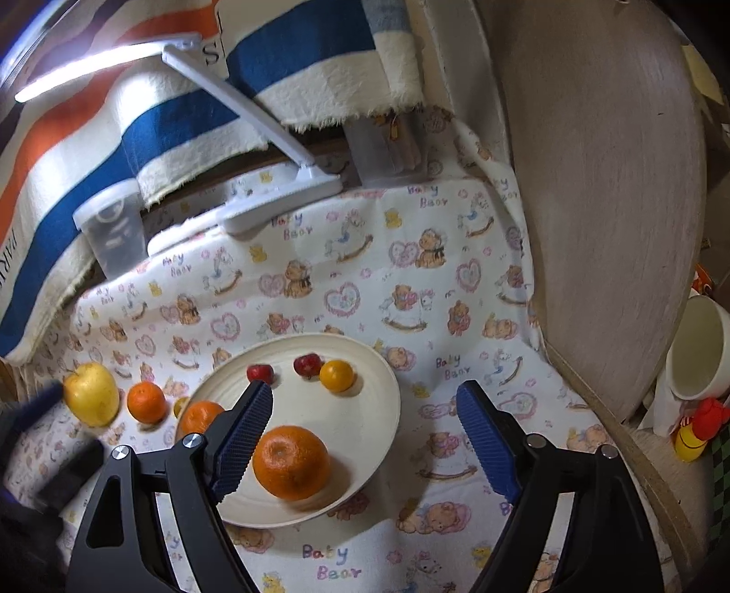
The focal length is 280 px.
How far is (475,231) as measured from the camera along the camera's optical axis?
10.31 inches

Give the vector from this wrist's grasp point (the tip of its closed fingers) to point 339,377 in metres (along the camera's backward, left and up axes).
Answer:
(-0.096, 0.022, -0.020)

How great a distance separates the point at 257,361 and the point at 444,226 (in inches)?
9.10

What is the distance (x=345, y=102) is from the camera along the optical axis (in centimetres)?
17.0

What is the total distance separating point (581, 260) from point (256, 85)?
32.4 centimetres

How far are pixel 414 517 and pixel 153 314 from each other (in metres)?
0.330

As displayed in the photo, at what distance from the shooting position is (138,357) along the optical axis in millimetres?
283

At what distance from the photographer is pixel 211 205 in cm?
32.5

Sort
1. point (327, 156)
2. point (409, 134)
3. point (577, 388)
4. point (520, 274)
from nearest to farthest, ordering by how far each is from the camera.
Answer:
point (577, 388) → point (409, 134) → point (520, 274) → point (327, 156)

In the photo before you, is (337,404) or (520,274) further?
(520,274)

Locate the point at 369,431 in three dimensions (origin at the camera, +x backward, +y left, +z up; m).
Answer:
(-0.191, -0.003, -0.091)

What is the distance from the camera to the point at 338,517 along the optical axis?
0.459 ft

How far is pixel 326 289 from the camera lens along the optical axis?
0.903 ft

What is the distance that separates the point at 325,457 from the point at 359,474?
31 mm

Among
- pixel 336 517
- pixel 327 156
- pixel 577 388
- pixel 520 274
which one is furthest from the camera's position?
pixel 327 156

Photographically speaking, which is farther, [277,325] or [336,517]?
[277,325]

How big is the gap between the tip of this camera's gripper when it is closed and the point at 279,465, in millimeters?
76

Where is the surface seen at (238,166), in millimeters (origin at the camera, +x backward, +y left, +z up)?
(-315, 171, 191)

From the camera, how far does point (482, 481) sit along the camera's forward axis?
0.151 m

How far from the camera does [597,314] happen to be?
0.169 metres

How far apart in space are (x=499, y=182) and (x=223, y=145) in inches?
12.84

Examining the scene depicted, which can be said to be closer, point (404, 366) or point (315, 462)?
point (315, 462)

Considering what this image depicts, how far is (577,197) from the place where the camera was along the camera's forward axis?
0.523 ft

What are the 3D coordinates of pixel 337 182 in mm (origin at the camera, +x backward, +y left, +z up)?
(-264, 28, 128)

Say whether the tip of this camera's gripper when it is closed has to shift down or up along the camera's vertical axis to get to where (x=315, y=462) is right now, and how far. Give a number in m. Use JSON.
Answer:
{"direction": "down", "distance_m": 0.052}

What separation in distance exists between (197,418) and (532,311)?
12.38 inches

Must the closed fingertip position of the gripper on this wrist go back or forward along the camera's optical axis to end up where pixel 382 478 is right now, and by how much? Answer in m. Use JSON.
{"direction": "forward", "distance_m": 0.036}
